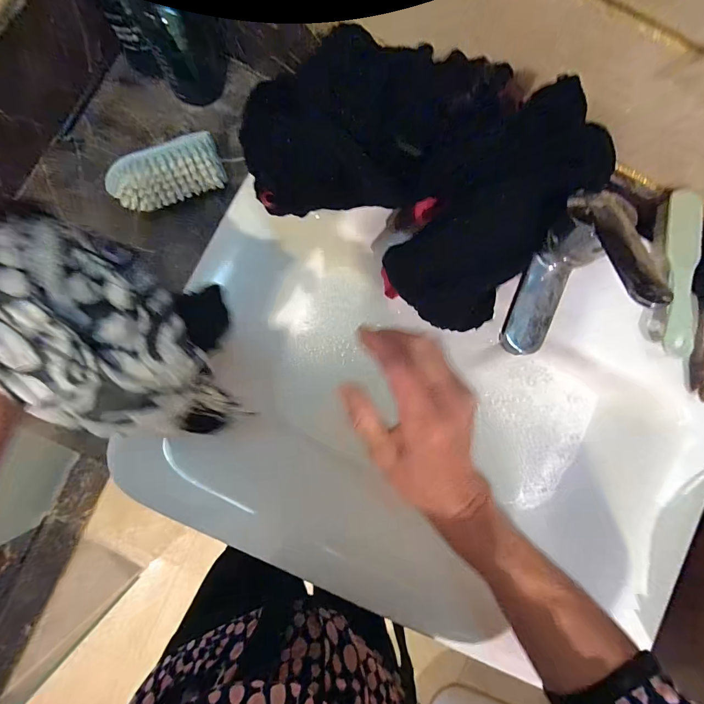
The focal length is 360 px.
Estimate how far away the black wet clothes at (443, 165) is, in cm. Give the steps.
Edge pixels: (256, 85), (524, 272)
Real size across the line of sight ≈ 25.8 cm
Size in the image = √((524 - 256)² + (272 - 85)²) = 327 px
Depth = focal length · real size / size in the image = 360 · 25.8 / 327 = 28.4 cm
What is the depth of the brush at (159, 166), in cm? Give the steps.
Edge pixels: (108, 194), (220, 156)
Real size across the line of sight ≈ 12.3 cm
Size in the image = √((220 - 108)² + (194 - 156)²) = 118 px
Depth = focal length · real size / size in the image = 360 · 12.3 / 118 = 37.5 cm
